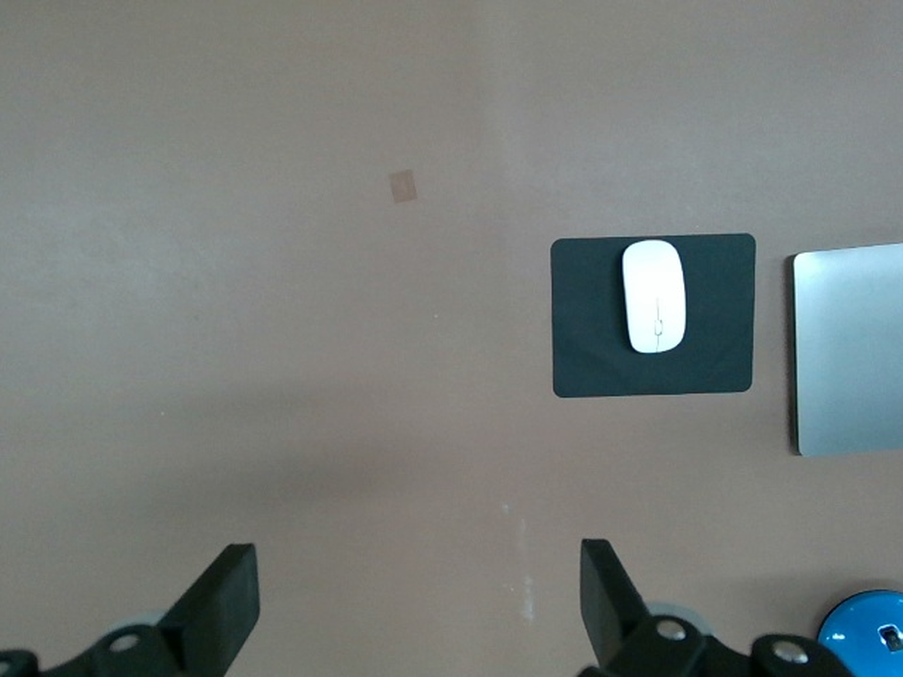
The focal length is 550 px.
Planning a pinch grasp on the white mouse located at (x=653, y=271): how wide is it? Close to 0.059 m.
please estimate depth for the white mouse located at (x=653, y=271) I'd estimate 0.539 m.
Length of the white mouse located at (x=653, y=271)? It measures roughly 0.113 m.
